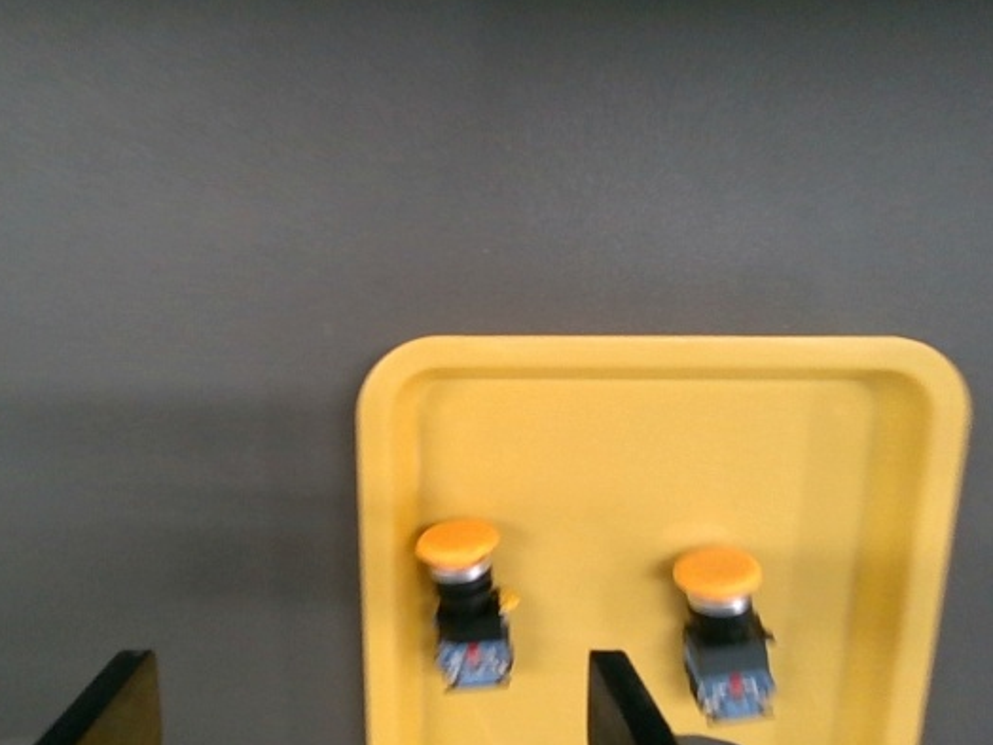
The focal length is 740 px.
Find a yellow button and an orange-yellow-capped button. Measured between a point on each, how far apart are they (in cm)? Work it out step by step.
Yellow button: at (453, 543), depth ≈ 34.8 cm
Orange-yellow-capped button: at (719, 571), depth ≈ 34.3 cm
Gap in the image plane ≈ 12.5 cm
Depth gap = 34.8 - 34.3 = 0.5 cm
Total distance = sqrt(gap in the image plane^2 + depth gap^2) = sqrt(12.5^2 + 0.5^2) = 12.5 cm
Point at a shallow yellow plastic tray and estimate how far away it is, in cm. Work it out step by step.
Location: (614, 454)
Edges: (362, 603), (940, 603)
Span in the image = 940 - 362 = 578 px
True span ≈ 26.8 cm
Distance from the camera = focal length * true span / span in the image = 740 * 26.8 / 578 = 34.3 cm
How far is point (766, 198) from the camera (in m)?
0.329
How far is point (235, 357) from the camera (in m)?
0.366
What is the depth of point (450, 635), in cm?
35.6
